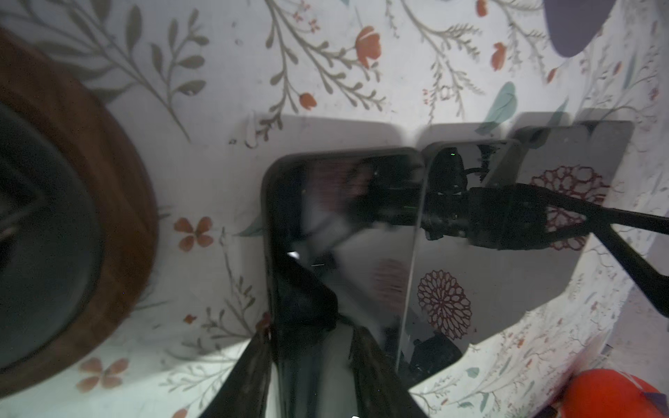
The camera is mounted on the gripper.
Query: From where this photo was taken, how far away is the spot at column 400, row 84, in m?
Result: The range from the camera to the spot at column 400, row 84 is 0.096 m.
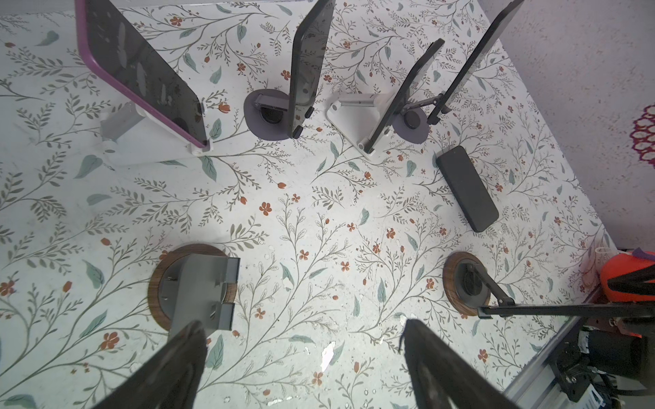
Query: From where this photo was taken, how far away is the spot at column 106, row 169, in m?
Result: The range from the camera to the spot at column 106, row 169 is 0.271 m.
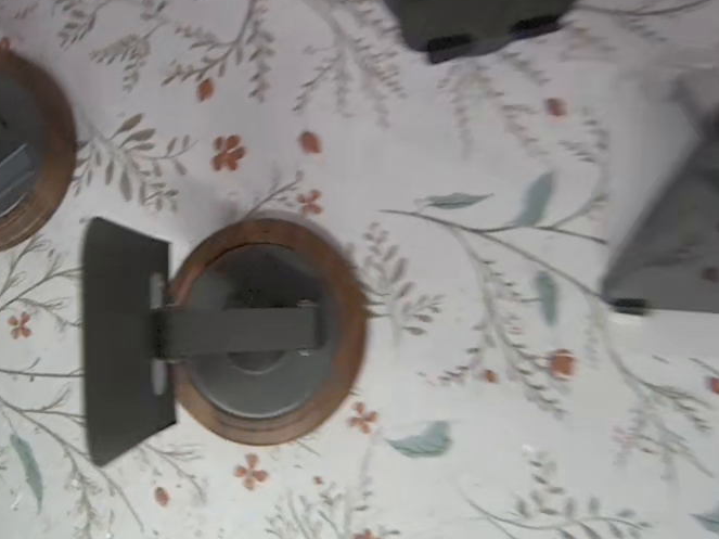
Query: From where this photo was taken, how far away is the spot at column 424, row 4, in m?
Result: The range from the camera to the spot at column 424, row 4 is 0.274 m.
